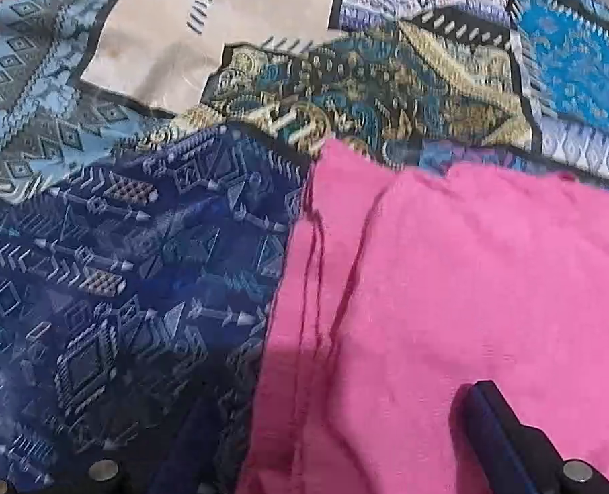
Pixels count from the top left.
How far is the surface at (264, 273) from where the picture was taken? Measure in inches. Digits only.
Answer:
5.6
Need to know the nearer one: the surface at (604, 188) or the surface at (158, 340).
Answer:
surface at (158, 340)
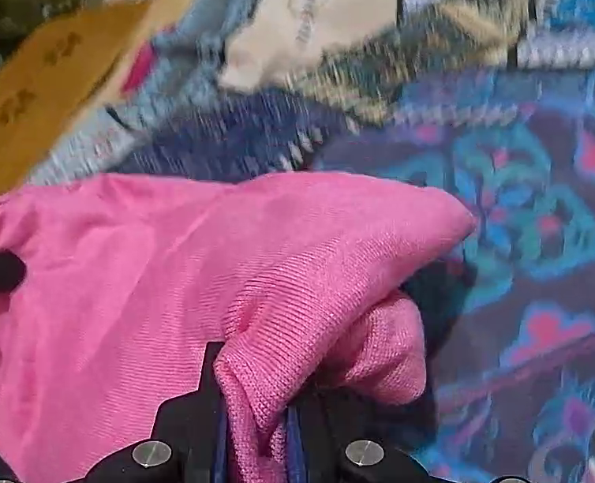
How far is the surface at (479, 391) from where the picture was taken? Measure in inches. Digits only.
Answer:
6.2
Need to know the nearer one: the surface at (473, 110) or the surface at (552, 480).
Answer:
surface at (552, 480)
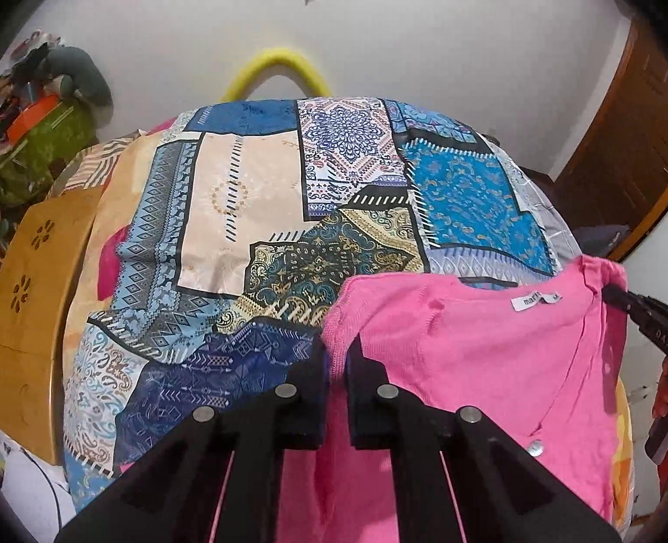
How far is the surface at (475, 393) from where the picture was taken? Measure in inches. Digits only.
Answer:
5.0
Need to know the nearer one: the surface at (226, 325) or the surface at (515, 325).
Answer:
surface at (515, 325)
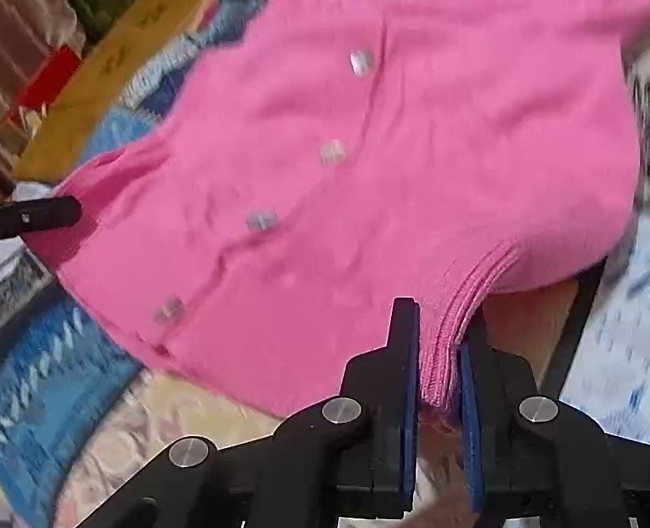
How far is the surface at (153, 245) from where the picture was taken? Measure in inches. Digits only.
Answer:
9.1
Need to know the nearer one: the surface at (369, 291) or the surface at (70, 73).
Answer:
surface at (369, 291)
